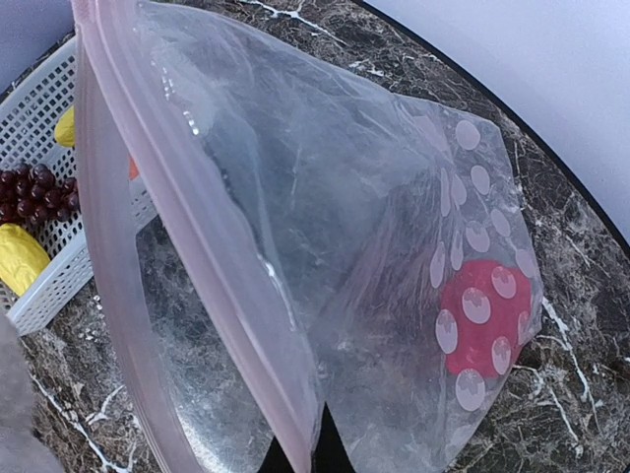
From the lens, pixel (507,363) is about 263 millimeters away.
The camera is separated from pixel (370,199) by 308 millimeters.
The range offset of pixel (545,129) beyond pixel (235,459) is 75 millimeters.
